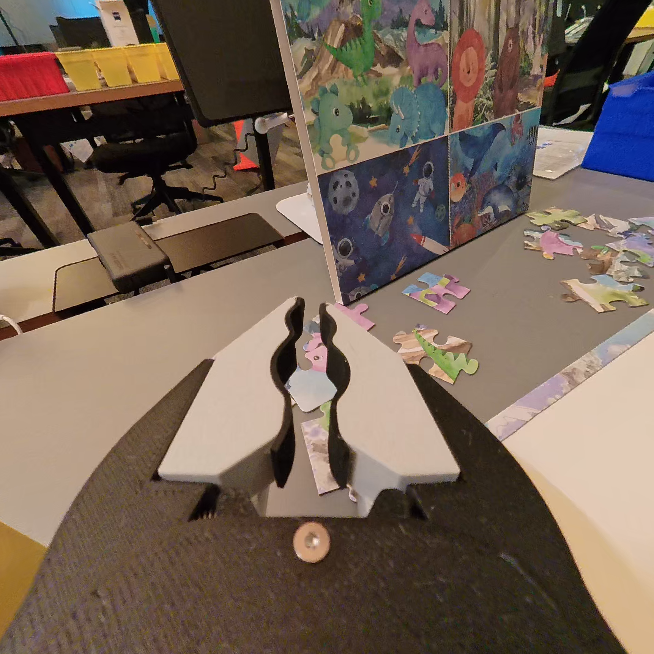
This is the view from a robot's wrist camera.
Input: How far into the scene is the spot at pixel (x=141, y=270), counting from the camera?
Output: 308 millimetres
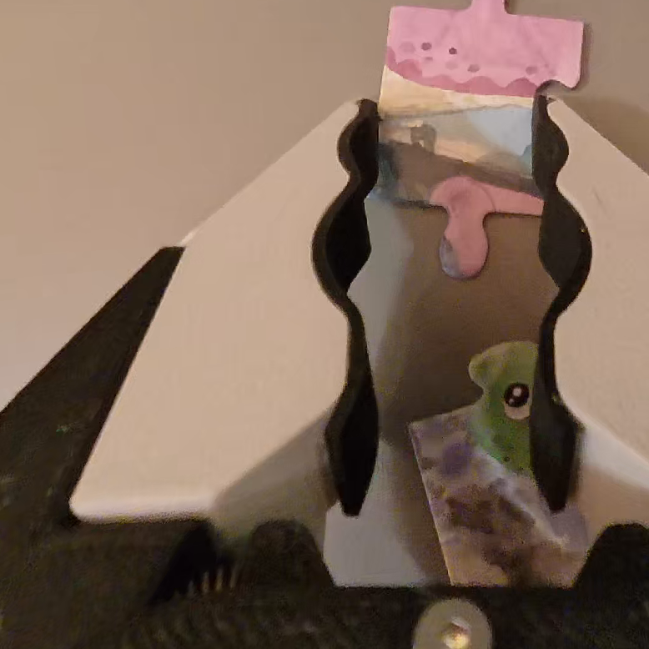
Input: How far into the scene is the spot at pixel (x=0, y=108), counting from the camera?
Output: 170 millimetres
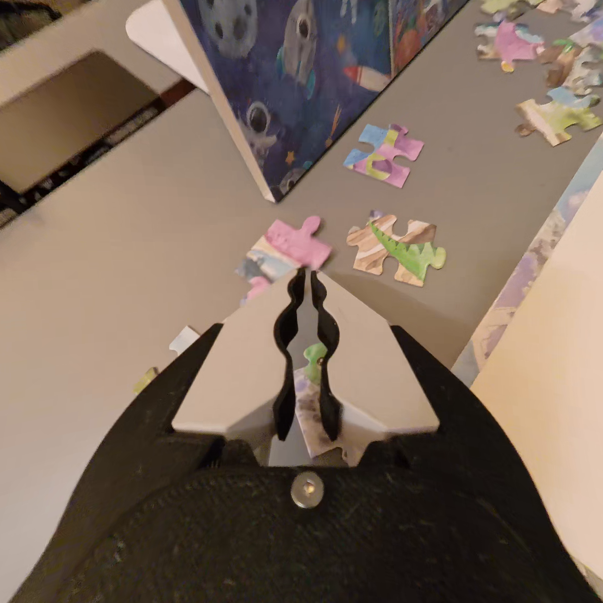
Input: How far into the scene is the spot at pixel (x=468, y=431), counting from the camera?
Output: 62 millimetres
